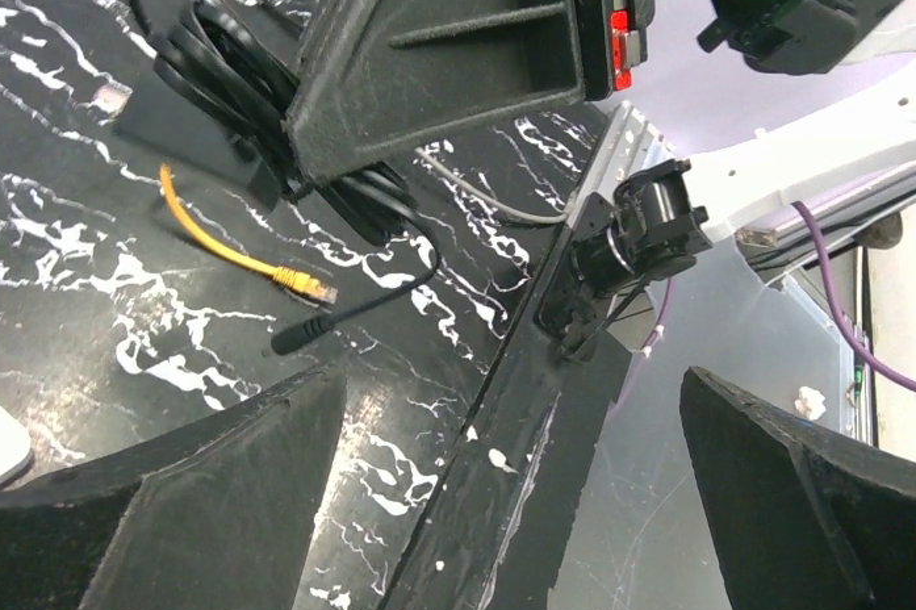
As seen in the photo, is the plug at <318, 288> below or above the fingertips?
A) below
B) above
B
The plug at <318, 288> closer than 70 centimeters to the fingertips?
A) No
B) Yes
B
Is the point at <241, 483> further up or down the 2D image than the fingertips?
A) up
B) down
B
